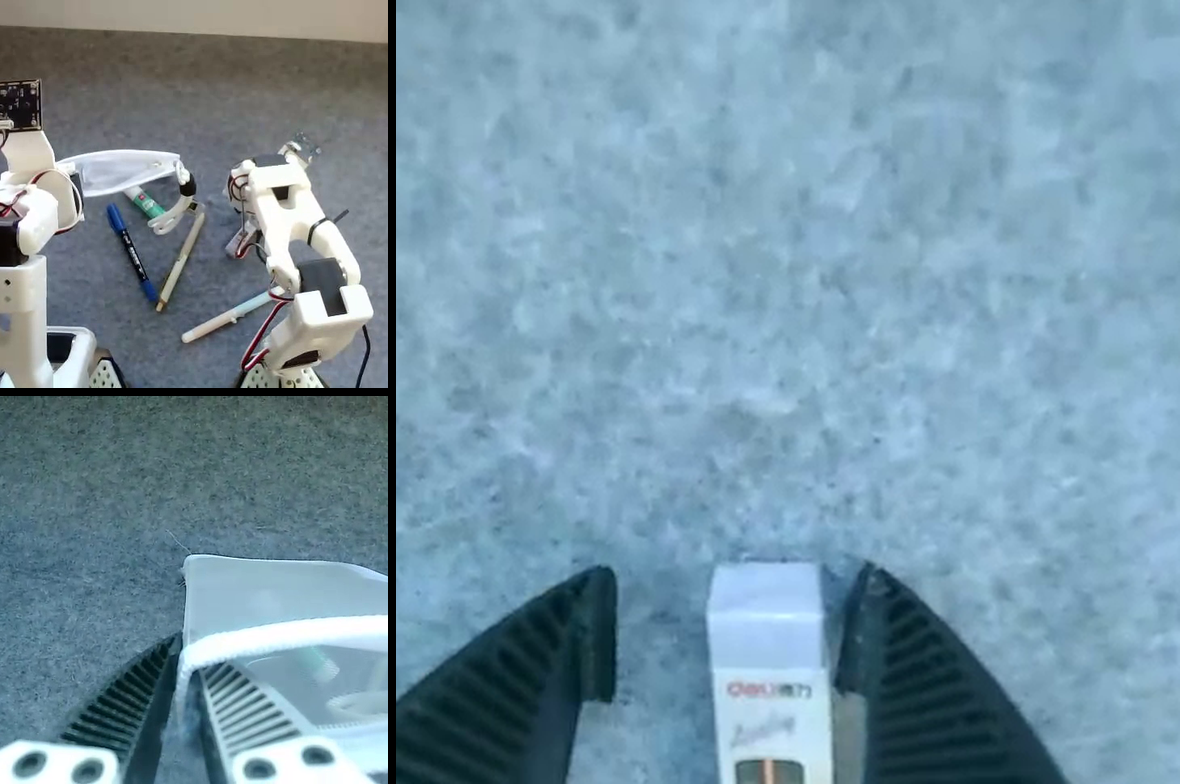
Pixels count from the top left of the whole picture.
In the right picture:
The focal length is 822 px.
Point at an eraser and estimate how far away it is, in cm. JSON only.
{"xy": [769, 710], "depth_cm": 10.8}
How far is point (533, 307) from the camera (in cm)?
11.4
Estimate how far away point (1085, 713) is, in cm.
12.5
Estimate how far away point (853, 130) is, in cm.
10.1
